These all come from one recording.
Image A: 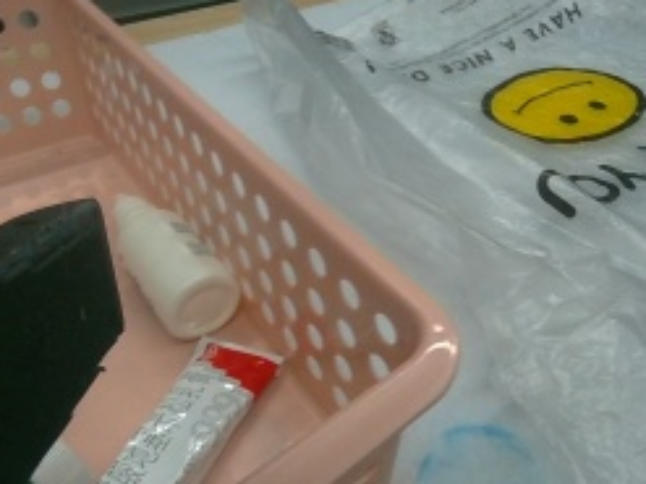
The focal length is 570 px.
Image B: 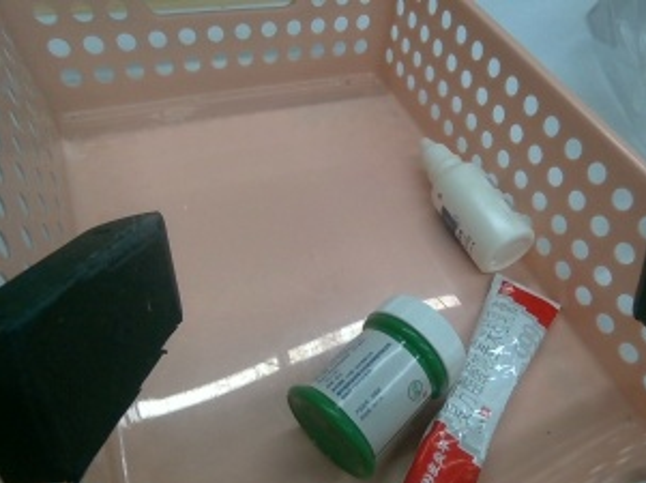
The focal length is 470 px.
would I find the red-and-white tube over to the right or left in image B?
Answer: right
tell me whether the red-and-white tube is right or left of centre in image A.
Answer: left
